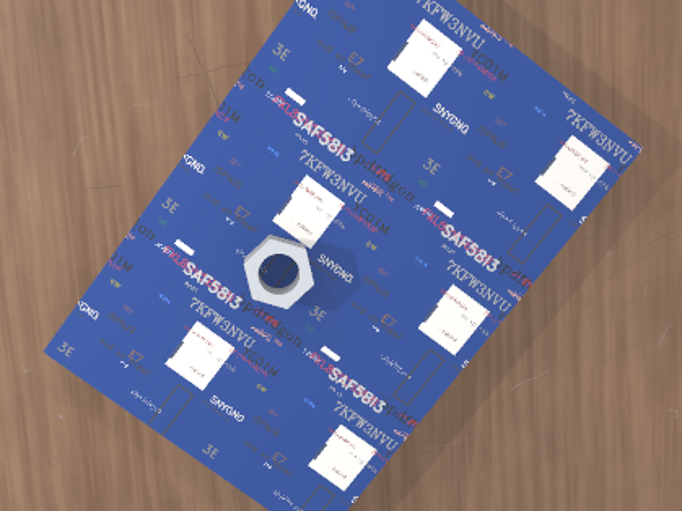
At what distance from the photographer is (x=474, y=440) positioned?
419 millimetres

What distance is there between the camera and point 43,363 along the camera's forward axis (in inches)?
15.59

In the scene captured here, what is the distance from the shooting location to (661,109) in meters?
0.403

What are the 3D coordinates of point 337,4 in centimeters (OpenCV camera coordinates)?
(-0.2, -9.9, 37.0)

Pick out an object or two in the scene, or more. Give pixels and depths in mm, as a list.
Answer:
- nut (279, 293): 374 mm
- book (384, 215): 385 mm

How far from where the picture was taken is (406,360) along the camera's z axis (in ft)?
1.297

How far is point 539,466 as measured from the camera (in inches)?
16.67

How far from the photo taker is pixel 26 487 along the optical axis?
0.404m

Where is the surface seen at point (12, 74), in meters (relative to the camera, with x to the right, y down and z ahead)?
(-0.137, -0.076, 0.376)

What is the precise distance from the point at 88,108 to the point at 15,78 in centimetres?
3.3

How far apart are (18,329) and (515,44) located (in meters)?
0.243

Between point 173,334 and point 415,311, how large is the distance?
10.3 cm

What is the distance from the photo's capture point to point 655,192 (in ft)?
1.339

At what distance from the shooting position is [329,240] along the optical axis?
0.384 meters
